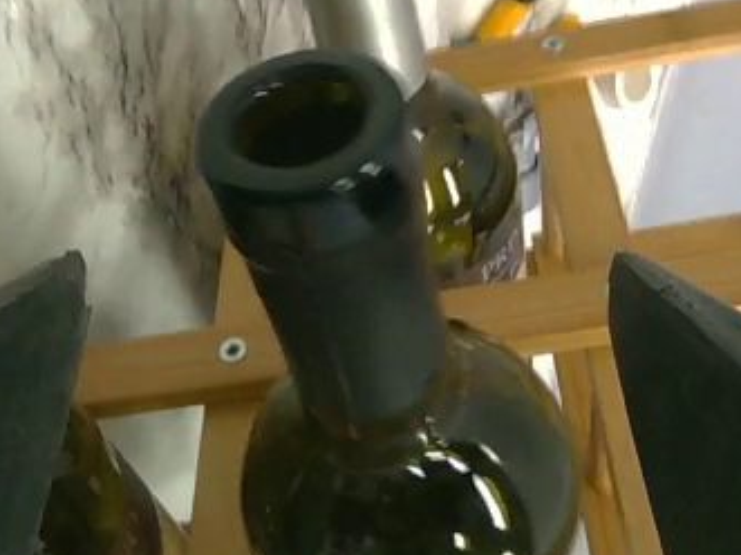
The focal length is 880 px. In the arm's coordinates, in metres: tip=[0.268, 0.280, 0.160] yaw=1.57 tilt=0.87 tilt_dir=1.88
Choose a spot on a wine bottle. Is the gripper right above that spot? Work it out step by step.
Wine bottle: at (408, 491)
Going straight down, the gripper lands at: (346, 275)
Error right in the image ≈ -0.005 m (measured in the arm's xy plane; from this camera angle, the point appears right of the landing spot)
Error up in the image ≈ -0.039 m
Image right, in the arm's axes = (cos(yaw), sin(yaw)) = (cos(1.57), sin(1.57)) = (0.001, 1.000)
Image up, in the arm's axes = (-sin(yaw), cos(yaw)) = (-1.000, 0.001)
Move = error right * image right + error up * image up = -0.005 * (0.001, 1.000) + (-0.039) * (-1.000, 0.001) = (0.039, -0.005) m
Target = tip + move = (0.268, 0.280) + (0.039, -0.005) = (0.307, 0.275) m
Distance to move = sqrt(0.039^2 + (-0.005)^2) = 0.039 m
Lined up (within 0.02 m)? 0.039 >= 0.02, so no
